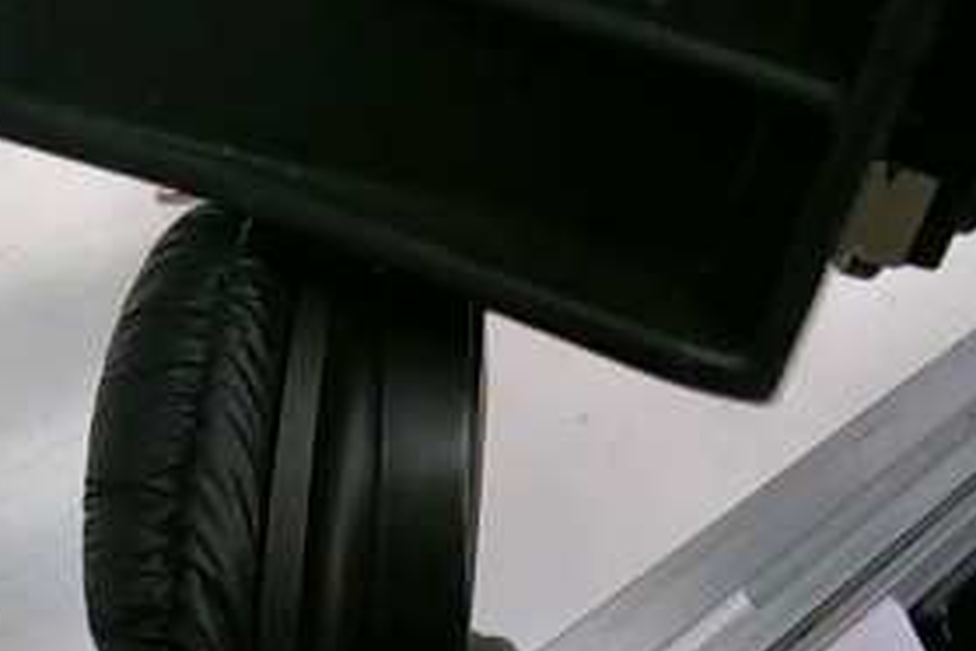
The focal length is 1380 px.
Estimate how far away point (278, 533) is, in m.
0.111
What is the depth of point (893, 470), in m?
0.392
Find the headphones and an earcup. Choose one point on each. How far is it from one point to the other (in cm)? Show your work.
Headphones: pixel (285, 463), depth ≈ 11.3 cm
Earcup: pixel (197, 355), depth ≈ 11.5 cm
Gap across the image ≈ 1.2 cm
Depth gap = 11.5 - 11.3 = 0.2 cm
Straight-line distance = √(gap across the image² + depth gap²) = √(1.2² + 0.2²) = 1.2 cm
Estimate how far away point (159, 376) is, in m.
0.115
